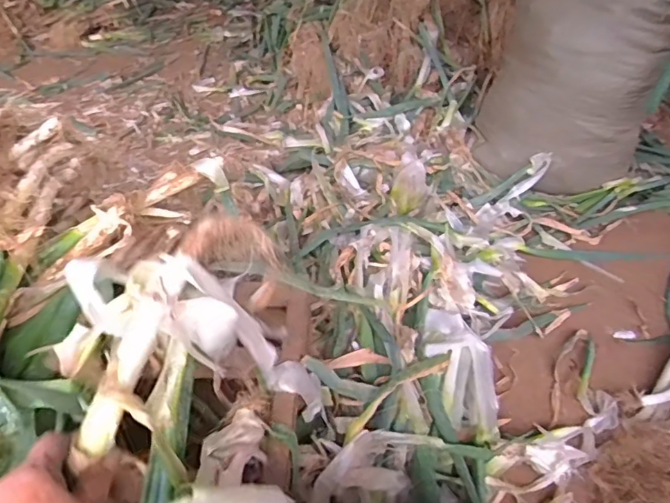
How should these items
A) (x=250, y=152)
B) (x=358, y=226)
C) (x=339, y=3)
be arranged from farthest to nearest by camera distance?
(x=339, y=3) > (x=250, y=152) > (x=358, y=226)

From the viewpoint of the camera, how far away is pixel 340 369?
0.99 meters

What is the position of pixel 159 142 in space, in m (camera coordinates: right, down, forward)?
(-0.621, -0.386, 1.849)

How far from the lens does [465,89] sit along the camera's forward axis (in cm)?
185.7

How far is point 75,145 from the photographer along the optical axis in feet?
2.84

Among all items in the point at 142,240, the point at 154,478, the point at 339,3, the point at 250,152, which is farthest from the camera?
the point at 339,3

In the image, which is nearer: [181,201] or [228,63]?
[181,201]

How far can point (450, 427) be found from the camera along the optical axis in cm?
93.7

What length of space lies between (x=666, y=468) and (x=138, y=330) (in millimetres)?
870

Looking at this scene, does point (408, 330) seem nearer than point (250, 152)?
Yes

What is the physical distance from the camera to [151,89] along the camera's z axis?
2.21 metres

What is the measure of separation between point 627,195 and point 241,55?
1776mm

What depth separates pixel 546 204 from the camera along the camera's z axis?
153.9cm

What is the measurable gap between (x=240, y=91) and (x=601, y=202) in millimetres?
1417

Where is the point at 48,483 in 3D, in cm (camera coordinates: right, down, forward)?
(-18.6, 15.0, 34.9)

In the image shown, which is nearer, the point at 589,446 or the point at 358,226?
the point at 589,446

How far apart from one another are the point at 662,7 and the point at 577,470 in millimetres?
1055

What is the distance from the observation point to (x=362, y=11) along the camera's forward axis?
196.4 cm

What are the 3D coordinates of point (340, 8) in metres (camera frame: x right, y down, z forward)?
(0.020, -0.951, 2.032)

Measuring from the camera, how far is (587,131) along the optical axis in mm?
1441

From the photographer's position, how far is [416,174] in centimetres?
155.8

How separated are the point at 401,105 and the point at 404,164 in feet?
1.06

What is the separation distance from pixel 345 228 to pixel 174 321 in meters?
0.82
